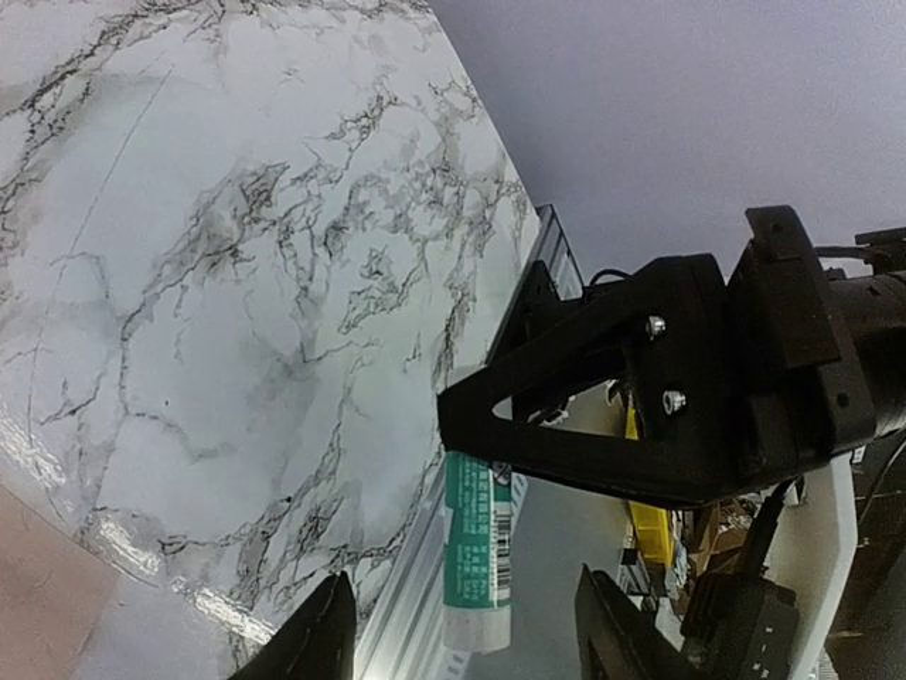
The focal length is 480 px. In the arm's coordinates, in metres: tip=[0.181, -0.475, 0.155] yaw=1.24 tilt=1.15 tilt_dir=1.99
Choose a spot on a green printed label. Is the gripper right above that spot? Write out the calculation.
Green printed label: pixel (479, 495)
Spot straight below the gripper: (178, 525)
Error right in the picture ≈ 0.024 m
Error up in the picture ≈ 0.021 m
Picture right, in the arm's axes = (cos(yaw), sin(yaw)) = (cos(1.24), sin(1.24)) = (0.325, 0.946)
Picture up, in the arm's axes = (-sin(yaw), cos(yaw)) = (-0.946, 0.325)
Move = error right × picture right + error up × picture up = 0.024 × (0.325, 0.946) + 0.021 × (-0.946, 0.325) = (-0.012, 0.030) m
Goal = tip + move = (0.181, -0.475) + (-0.012, 0.030) = (0.169, -0.445) m
Length of the move = √((-0.012)² + 0.030²) = 0.032 m
Lined up (within 0.02 m)? 0.032 ≥ 0.02, so no
